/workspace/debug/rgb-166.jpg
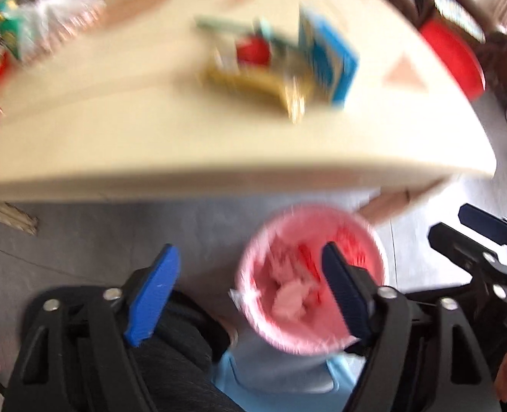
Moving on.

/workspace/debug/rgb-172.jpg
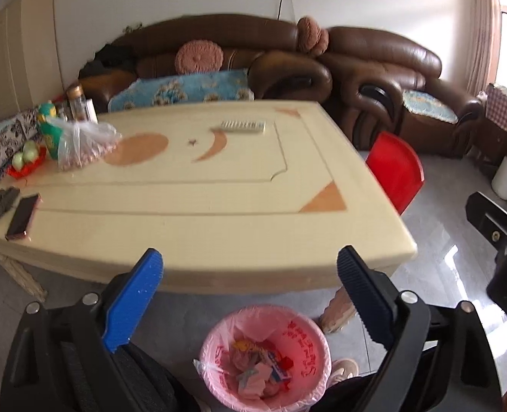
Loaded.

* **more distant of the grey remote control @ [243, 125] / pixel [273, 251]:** The grey remote control @ [243, 125]
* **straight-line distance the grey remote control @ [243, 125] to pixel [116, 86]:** 52.0 inches
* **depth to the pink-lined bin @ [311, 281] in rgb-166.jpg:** 20.0 inches
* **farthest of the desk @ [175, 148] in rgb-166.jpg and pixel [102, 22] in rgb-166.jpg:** Pixel [102, 22] in rgb-166.jpg
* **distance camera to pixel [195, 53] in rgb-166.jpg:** 10.0 inches
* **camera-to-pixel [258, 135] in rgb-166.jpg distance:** 8.5 inches
